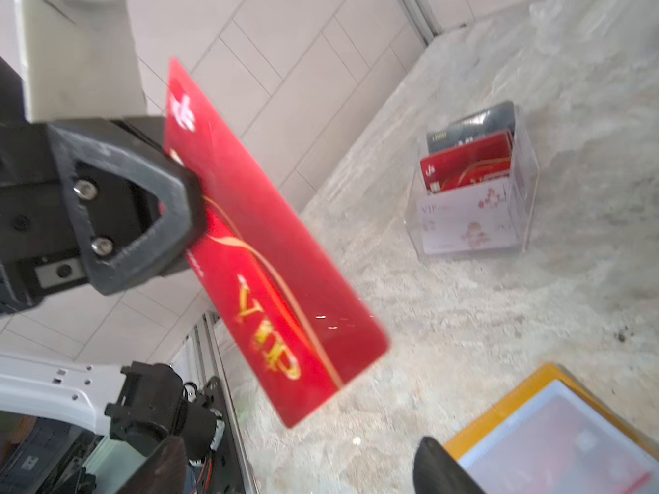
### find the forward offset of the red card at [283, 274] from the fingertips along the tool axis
0.010 m

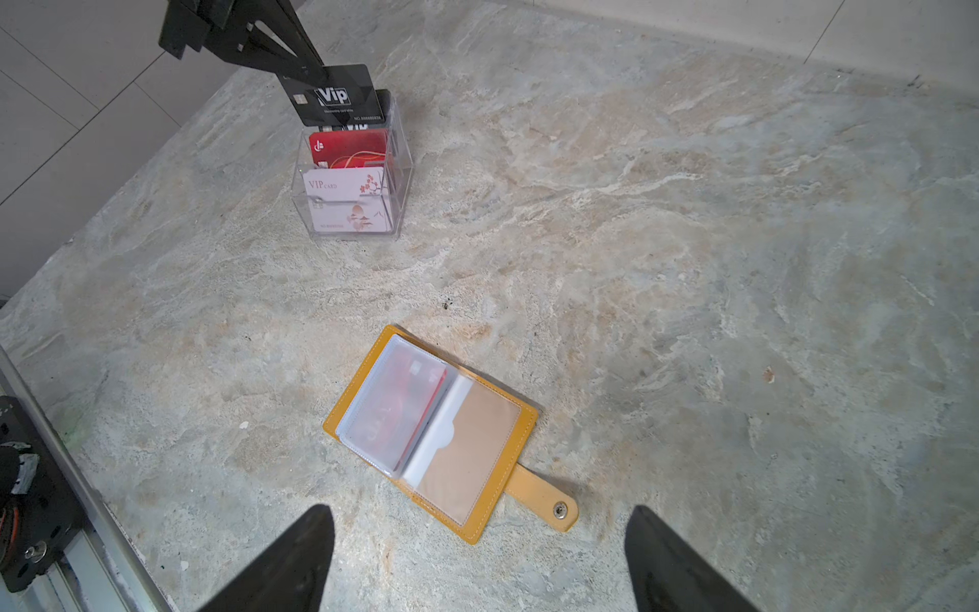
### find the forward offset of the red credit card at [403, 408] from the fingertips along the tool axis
0.169 m

